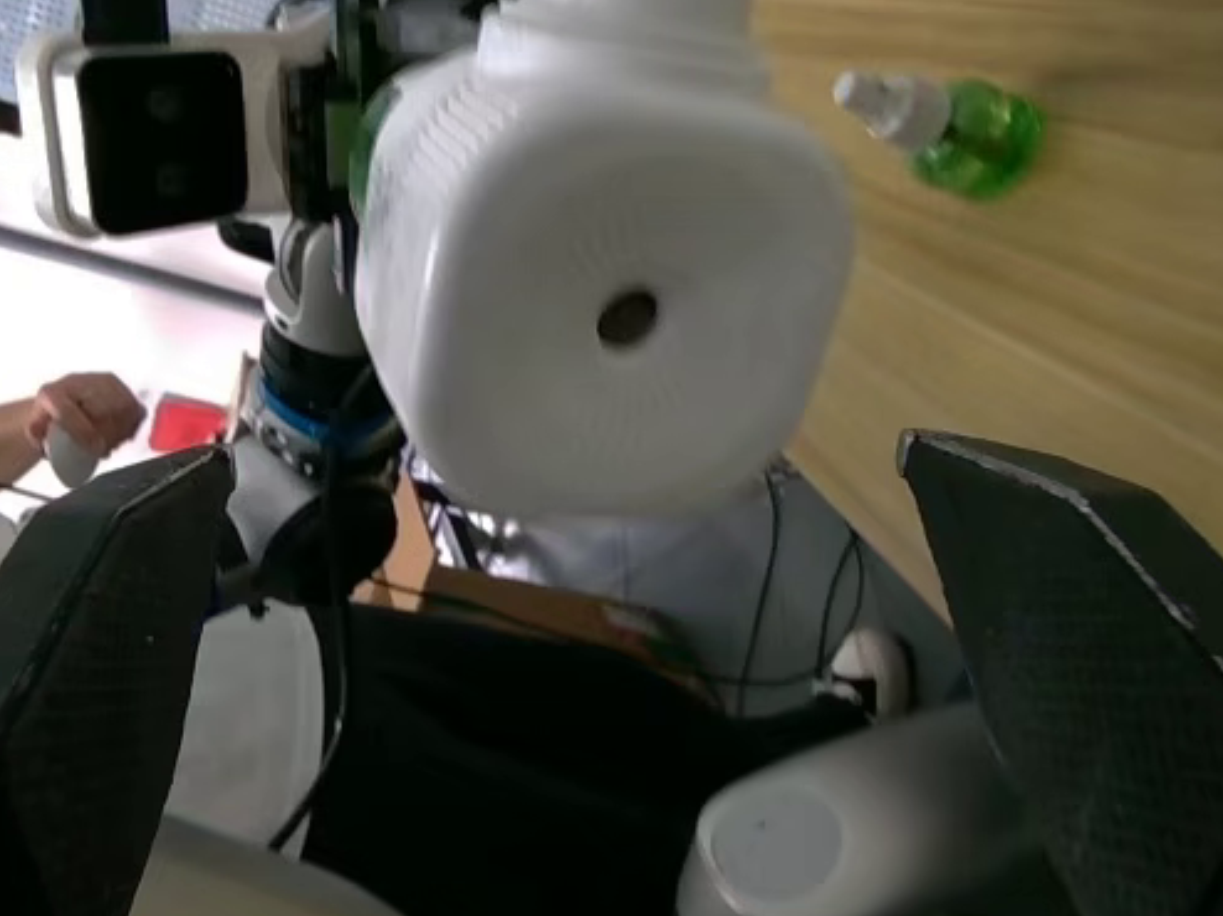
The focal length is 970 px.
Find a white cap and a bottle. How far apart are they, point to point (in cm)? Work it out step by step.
White cap: at (902, 110), depth ≈ 37.3 cm
Bottle: at (969, 134), depth ≈ 37.9 cm
Gap across the image ≈ 3.0 cm
Depth gap = 37.9 - 37.3 = 0.6 cm
Straight-line distance = √(gap across the image² + depth gap²) = √(3.0² + 0.6²) = 3.1 cm
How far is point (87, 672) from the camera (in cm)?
6.8
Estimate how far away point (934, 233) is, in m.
0.443
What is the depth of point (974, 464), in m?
0.091
